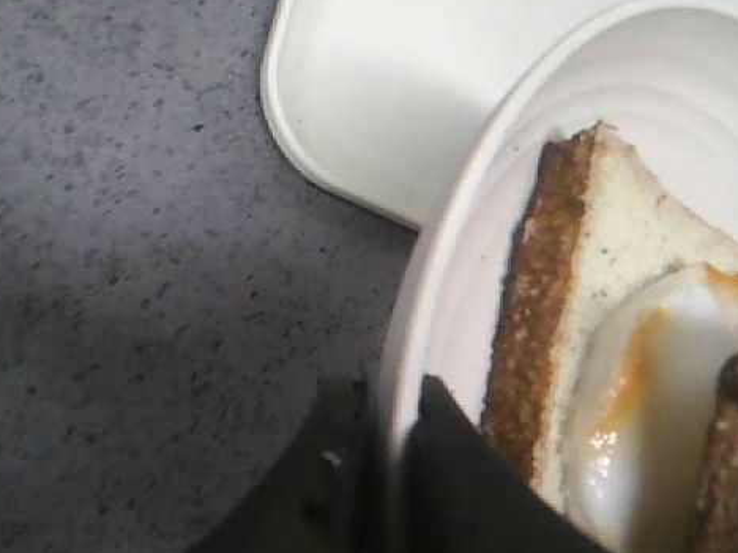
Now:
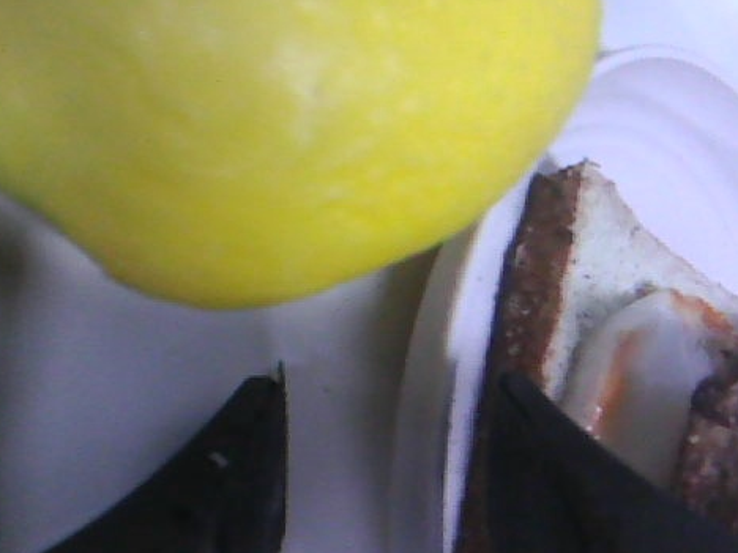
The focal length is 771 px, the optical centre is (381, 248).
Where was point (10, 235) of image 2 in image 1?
out of view
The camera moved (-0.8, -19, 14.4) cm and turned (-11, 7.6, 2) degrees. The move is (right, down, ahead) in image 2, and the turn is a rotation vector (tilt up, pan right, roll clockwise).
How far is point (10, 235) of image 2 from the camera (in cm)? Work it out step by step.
In image 1: out of view, so can't triangulate
Depth: about 10.5 cm
